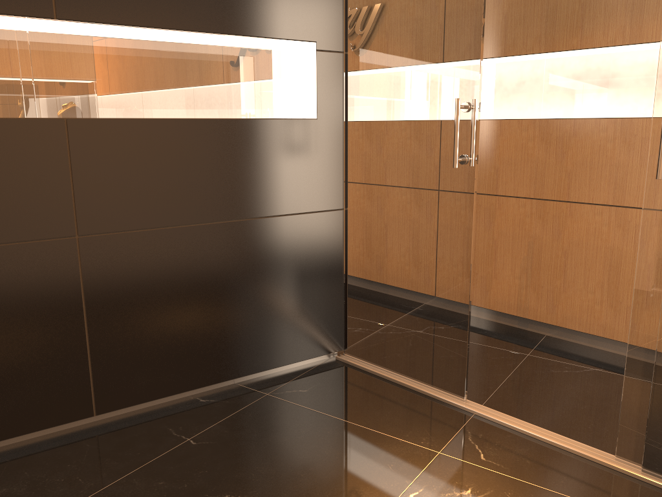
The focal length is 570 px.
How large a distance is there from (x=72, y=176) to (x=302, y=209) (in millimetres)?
1198

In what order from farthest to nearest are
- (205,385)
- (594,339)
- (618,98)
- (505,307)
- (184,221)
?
(505,307) → (594,339) → (618,98) → (205,385) → (184,221)

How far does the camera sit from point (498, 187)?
3.96 metres

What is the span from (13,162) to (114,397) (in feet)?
3.91

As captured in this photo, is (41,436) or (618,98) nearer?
(41,436)

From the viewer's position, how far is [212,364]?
306cm

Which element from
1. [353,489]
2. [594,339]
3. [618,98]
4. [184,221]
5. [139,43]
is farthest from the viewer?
[594,339]

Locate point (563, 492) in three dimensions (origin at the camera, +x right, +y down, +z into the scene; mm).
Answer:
(912, 958, 2251)

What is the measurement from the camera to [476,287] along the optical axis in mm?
4211

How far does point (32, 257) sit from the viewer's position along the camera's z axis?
8.16 ft

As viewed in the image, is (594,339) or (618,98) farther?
(594,339)

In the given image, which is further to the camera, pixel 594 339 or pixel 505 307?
pixel 505 307

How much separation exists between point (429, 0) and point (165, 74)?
130 cm

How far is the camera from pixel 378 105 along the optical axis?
3.06 m

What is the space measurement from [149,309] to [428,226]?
1.46 meters

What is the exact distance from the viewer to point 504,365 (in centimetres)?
345

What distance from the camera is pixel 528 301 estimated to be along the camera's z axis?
393cm

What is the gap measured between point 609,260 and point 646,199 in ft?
4.68

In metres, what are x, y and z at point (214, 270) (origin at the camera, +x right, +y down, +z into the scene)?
(-0.60, 0.12, 2.98)

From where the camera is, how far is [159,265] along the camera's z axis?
9.22 ft

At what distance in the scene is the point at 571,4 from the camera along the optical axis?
11.3ft

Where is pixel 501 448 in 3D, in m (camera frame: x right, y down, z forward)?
(0.76, 0.89, 2.56)

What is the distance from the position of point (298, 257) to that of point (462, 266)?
3.06 ft
